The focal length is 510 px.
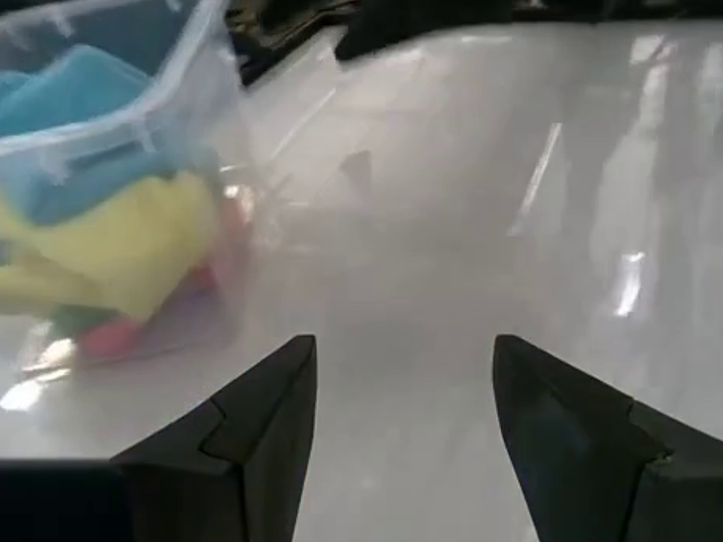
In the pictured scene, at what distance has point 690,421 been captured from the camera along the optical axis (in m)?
0.230

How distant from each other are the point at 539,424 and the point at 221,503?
2.16 inches

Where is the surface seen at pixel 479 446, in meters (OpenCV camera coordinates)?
(0.056, 0.083, 0.240)

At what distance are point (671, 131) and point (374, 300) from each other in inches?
10.90

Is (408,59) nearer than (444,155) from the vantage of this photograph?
No

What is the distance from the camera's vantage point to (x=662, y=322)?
271 mm

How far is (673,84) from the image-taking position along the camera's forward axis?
0.448m

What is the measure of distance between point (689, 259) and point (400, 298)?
0.172m

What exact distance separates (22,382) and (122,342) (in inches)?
2.58

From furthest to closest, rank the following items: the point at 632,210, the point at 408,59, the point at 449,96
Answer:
the point at 408,59, the point at 449,96, the point at 632,210

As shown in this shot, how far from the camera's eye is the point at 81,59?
0.306 meters

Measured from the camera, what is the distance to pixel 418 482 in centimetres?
23.3

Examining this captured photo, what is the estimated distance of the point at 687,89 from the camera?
43.7 centimetres

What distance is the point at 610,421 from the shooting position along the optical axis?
0.068m

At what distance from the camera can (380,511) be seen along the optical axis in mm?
227

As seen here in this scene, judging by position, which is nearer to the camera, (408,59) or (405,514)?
(405,514)

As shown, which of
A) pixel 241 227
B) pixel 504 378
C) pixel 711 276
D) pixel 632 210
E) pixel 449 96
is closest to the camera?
pixel 504 378

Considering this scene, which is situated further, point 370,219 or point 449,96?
point 449,96

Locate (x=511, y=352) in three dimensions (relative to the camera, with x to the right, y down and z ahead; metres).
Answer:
(0.028, 0.015, 0.096)

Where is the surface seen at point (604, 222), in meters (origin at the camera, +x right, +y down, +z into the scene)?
(0.160, -0.032, 0.334)

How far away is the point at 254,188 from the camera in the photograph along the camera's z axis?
1.450 ft

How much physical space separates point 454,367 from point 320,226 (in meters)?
0.163

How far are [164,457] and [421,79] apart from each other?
54.2 cm
